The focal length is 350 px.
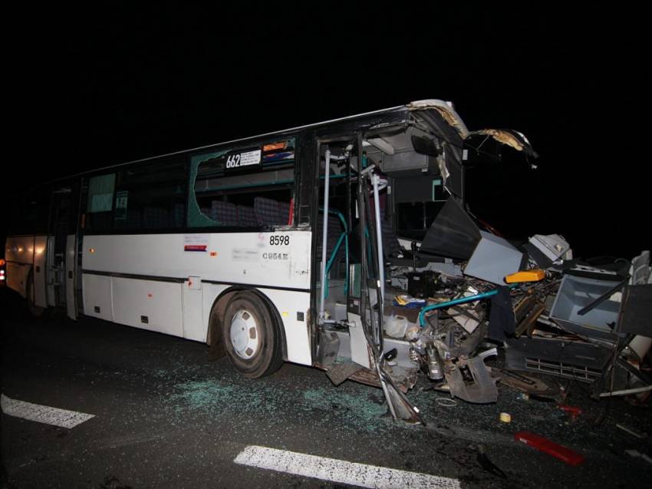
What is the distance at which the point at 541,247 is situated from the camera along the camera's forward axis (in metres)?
4.59

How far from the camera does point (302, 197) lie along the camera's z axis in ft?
13.7

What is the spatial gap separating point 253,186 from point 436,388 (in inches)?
178

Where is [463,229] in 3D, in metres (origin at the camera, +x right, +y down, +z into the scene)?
(1.67, -0.18, 4.26)

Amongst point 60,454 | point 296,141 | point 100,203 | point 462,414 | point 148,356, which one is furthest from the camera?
point 100,203

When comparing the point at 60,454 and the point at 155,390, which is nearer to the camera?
the point at 60,454

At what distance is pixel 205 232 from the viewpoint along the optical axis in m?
5.00

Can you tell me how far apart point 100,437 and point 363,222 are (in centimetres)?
322

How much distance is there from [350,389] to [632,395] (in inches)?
119

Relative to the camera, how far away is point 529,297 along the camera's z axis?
4.19 metres

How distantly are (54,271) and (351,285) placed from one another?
21.4ft

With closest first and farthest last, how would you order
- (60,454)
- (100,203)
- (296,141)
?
(60,454), (296,141), (100,203)

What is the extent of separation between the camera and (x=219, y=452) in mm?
3014

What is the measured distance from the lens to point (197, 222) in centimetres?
510

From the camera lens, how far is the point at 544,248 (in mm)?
4570

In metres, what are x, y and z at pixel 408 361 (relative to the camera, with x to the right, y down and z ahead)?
(0.88, 1.24, 3.76)

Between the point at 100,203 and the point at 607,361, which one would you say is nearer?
the point at 607,361

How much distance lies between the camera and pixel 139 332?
23.2 ft

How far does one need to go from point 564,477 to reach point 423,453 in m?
1.02

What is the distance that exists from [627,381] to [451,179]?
282 cm

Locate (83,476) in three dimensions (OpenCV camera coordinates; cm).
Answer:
(-187, 179, 272)

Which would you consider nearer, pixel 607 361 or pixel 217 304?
pixel 607 361

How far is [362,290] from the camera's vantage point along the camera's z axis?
371cm
